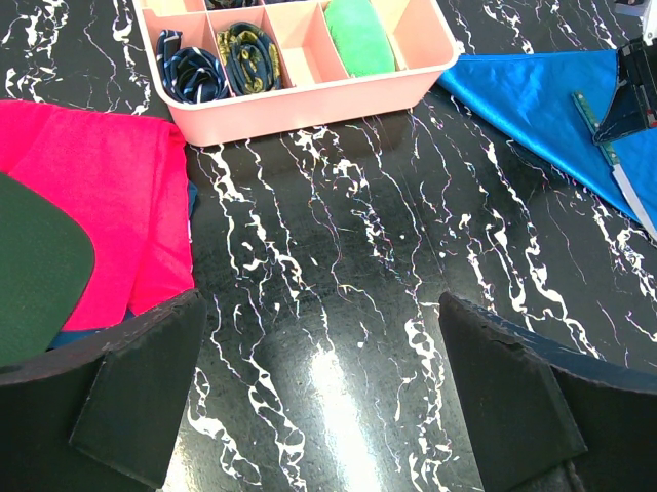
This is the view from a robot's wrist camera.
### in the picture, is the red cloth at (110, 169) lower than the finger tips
No.

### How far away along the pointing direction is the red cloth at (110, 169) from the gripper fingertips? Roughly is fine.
21 centimetres in the pointing direction.

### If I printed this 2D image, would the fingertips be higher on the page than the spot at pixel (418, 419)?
Yes.

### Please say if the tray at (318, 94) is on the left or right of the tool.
Left for the tray at (318, 94).

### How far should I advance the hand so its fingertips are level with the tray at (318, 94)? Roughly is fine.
Still 28 centimetres.

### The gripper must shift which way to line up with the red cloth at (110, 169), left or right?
Left, I think.

